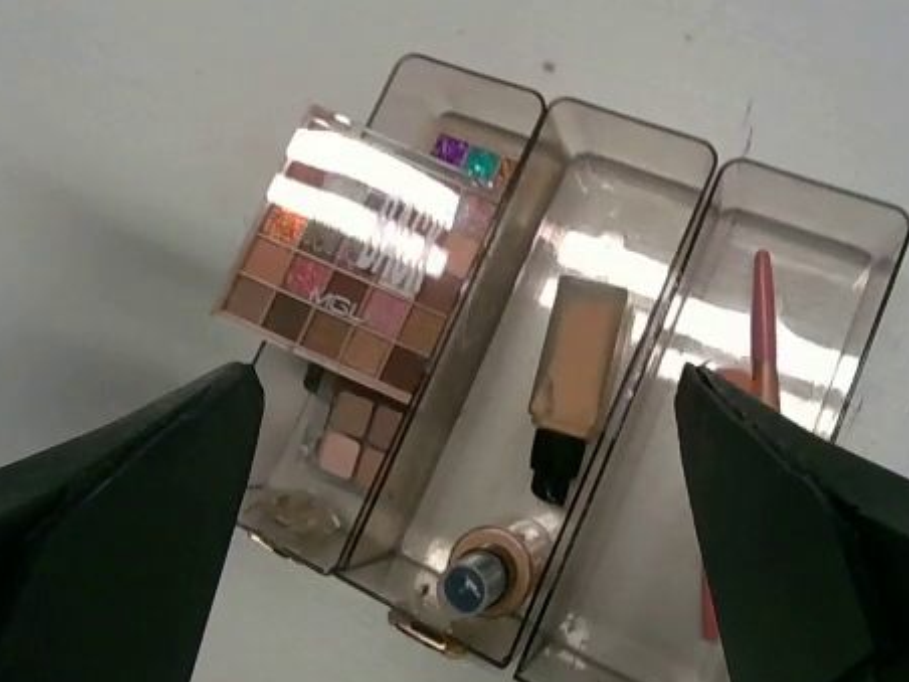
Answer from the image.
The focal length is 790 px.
How much do the fingers need to go left or right to get in line with the multicolour eyeshadow palette seen at 360,254?
Left 58 millimeters.
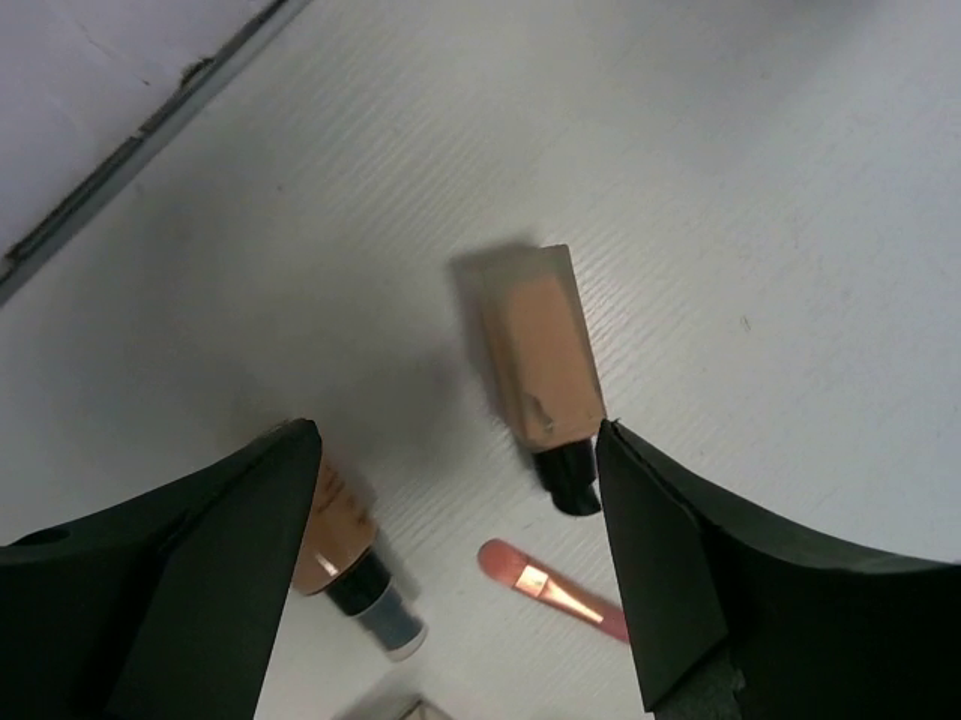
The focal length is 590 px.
How much do the fingers need to go left or right to get in line with the black cap seen at 565,468?
Right 37 millimeters.
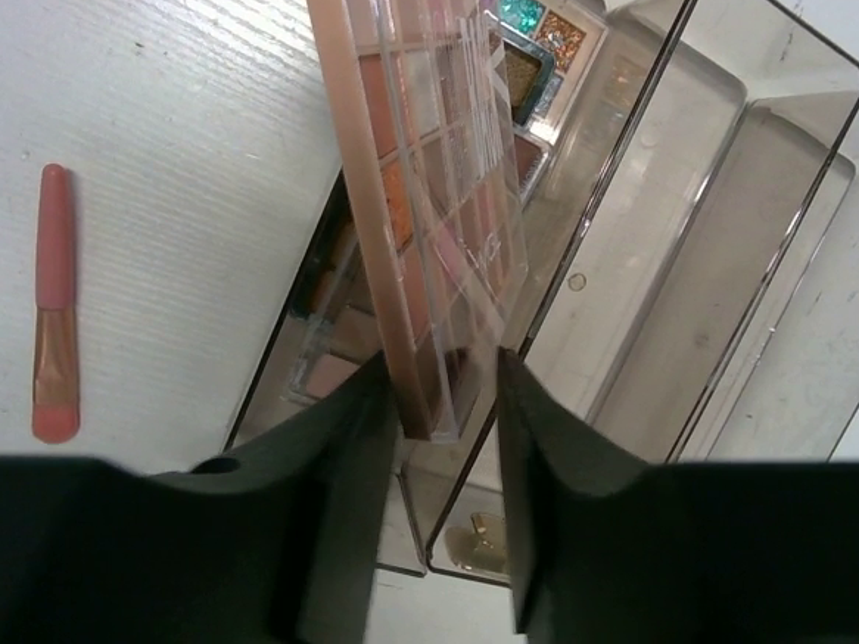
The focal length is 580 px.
How much do the fingers need to go left or right to get in line with the multicolour eyeshadow palette seen at 410,50?
Left 6 millimeters.
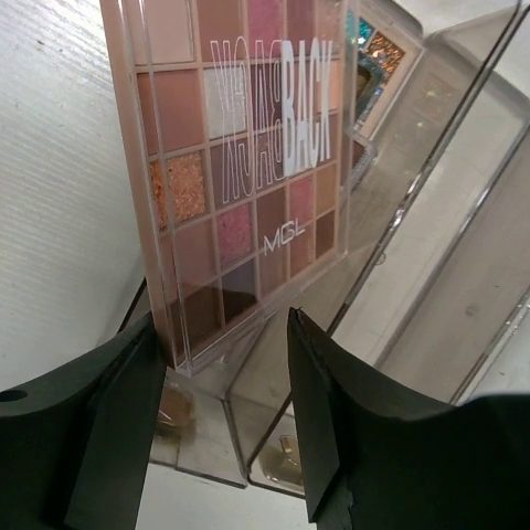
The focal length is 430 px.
How much do the fingers need to go left or right to get in line with the multicolour eyeshadow palette seen at 232,87?
Right 2 millimeters.
